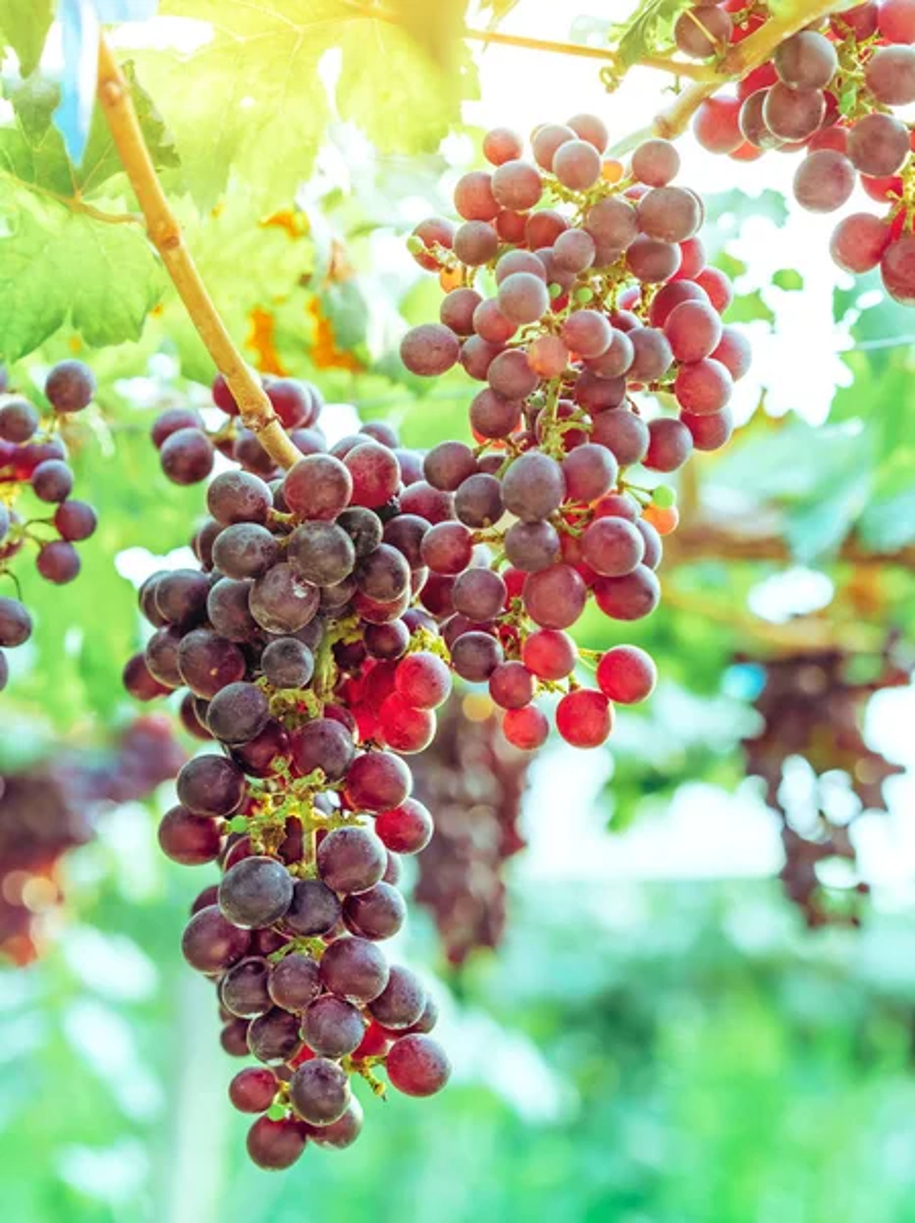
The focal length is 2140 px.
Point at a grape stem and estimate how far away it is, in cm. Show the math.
Position in the image: (184, 259)
Endpoints: (102, 35), (286, 467)
Size in pixels = sqrt((286 - 102)**2 + (467 - 35)**2) = 470 px
Actual size ~ 11.3 cm
Distance from the camera = focal length * actual size / size in pixels = 2140 * 11.3 / 470 = 51.5 cm
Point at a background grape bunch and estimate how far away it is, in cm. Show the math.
Position in the image: (567, 408)
Endpoints: (536, 745), (591, 121)
Size in pixels = sqrt((591 - 536)**2 + (745 - 121)**2) = 626 px
Actual size ~ 16.1 cm
Distance from the camera = focal length * actual size / size in pixels = 2140 * 16.1 / 626 = 55.0 cm
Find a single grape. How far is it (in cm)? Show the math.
Position in the image: (255, 891)
Endpoints: (225, 916), (286, 869)
Size in pixels = sqrt((286 - 225)**2 + (916 - 869)**2) = 77 px
Actual size ~ 1.9 cm
Distance from the camera = focal length * actual size / size in pixels = 2140 * 1.9 / 77 = 52.8 cm
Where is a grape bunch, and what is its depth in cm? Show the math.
Position in the image: (302, 779)
Endpoints: (302, 461), (308, 1140)
Size in pixels = sqrt((308 - 302)**2 + (1140 - 461)**2) = 679 px
Actual size ~ 17.3 cm
Distance from the camera = focal length * actual size / size in pixels = 2140 * 17.3 / 679 = 54.5 cm
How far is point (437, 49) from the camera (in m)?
0.612
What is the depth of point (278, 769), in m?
0.548
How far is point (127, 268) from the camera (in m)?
0.640
